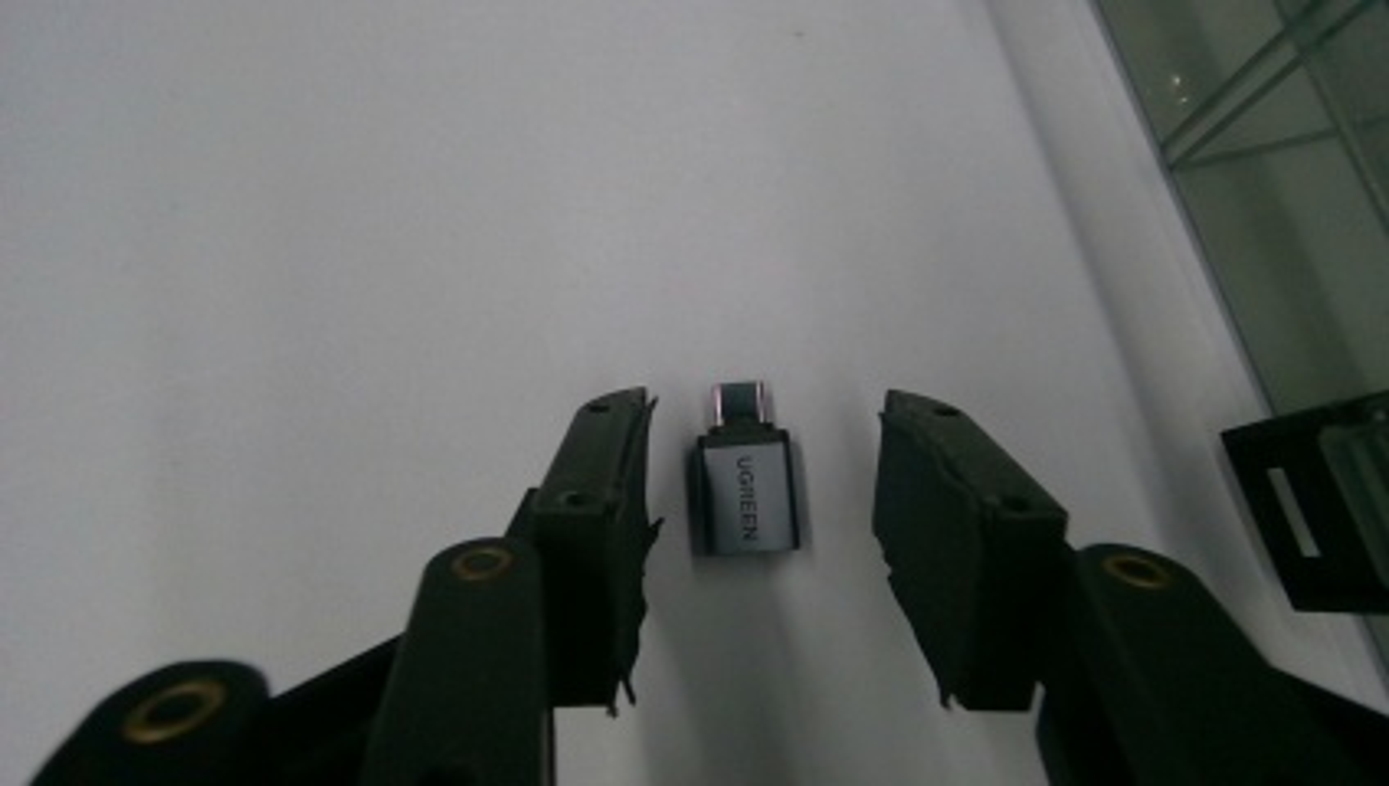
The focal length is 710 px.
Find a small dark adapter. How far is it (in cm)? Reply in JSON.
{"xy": [745, 492], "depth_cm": 10.7}
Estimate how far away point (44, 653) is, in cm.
11.3
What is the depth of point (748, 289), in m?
0.12
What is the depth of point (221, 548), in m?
0.12
